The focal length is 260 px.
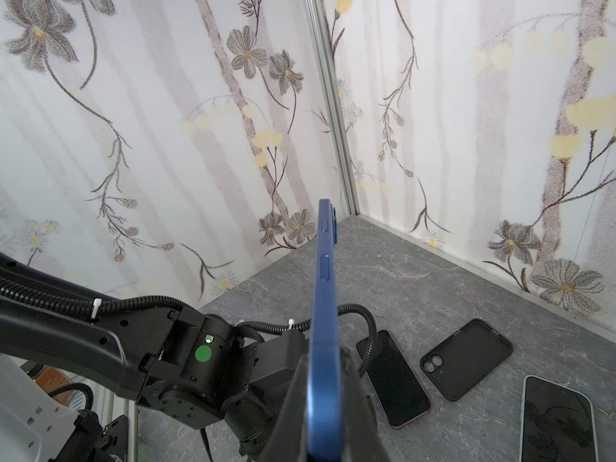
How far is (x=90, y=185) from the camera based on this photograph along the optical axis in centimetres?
57.9

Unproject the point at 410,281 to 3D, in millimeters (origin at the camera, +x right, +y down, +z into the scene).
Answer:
(242, 110, 602)

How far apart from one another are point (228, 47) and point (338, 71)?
29.3 cm

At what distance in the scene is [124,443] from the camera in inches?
19.48

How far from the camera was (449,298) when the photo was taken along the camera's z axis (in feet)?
1.756

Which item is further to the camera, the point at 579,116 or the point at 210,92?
the point at 210,92

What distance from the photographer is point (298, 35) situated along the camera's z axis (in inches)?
26.43

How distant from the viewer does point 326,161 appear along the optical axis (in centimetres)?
84.4

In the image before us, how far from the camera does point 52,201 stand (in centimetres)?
55.9

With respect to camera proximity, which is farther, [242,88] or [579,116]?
[242,88]

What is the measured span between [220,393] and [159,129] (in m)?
0.551

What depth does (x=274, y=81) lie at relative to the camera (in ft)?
2.238

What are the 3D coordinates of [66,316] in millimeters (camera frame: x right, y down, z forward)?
(-200, 66, 234)

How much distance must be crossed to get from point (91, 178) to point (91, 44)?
23.9 centimetres

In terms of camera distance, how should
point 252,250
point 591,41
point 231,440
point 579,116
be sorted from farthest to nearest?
point 252,250 → point 231,440 → point 579,116 → point 591,41

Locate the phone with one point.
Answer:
[323,299]

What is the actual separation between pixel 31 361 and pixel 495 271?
2.399ft

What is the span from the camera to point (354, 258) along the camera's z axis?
72.1 cm
